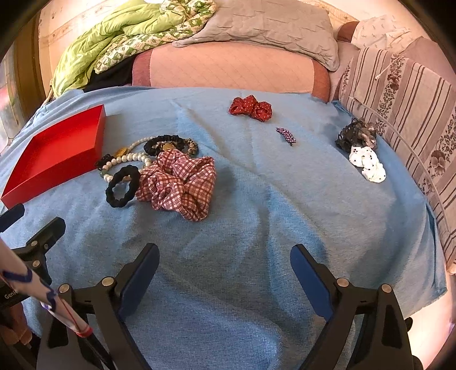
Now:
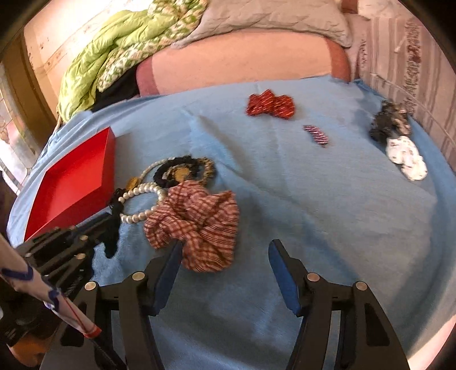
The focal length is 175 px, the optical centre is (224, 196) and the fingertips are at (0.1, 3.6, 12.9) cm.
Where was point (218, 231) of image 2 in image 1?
[199, 185]
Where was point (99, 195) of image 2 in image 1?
[87, 159]
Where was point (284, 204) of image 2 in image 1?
[254, 177]
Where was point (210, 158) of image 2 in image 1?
[193, 140]
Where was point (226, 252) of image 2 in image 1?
[203, 204]
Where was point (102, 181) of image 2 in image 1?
[95, 144]
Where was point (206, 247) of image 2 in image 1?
[187, 197]
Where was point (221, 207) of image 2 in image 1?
[202, 167]
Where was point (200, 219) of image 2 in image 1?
[184, 175]
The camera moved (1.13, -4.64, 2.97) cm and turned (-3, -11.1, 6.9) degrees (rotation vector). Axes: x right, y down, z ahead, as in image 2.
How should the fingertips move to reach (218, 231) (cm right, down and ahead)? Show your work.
In image 1: (199, 185)
Lens distortion: small
Corrected for the turn = (199, 185) rotated by (3, 11.1, -6.9) degrees = (231, 177)
Parallax in y = 177 - 231 = -54 px
Pixels from centre = 177 - 196 = -19 px
Depth = (focal length × move down - pixels from centre × move ahead) / parallax = (175 × (-4.64) - (-19) × 2.97) / (-54) = (-812 - (-56.43)) / (-54) = -755.57 / (-54) = 14.0 cm
Right of the camera = (x - centre x) × depth / focal length = (218 - 224) × 14.0 / 175 = -0.5 cm
Down from the camera = (y - centre y) × depth / focal length = (231 - 196) × 14.0 / 175 = 2.8 cm
From the fingertips = (right, down, depth) - fingertips = (-0.5, 2.8, 14.0) - (0.1, 3.6, 12.9) = (-0.6, -0.8, 1.1) cm
Is that point where the fingertips would close? maybe
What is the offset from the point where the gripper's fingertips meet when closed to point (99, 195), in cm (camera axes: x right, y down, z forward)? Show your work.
In image 1: (87, 159)
Lens distortion: too large to triangulate
Depth by eye ≈ 19.6 cm
Right of the camera ≈ -17.1 cm
Down from the camera ≈ -0.2 cm
From the fingertips = (right, down, depth) - fingertips = (-17.1, -0.2, 19.6) - (0.1, 3.6, 12.9) = (-17.2, -3.8, 6.7) cm
Is that point where the fingertips would close? no
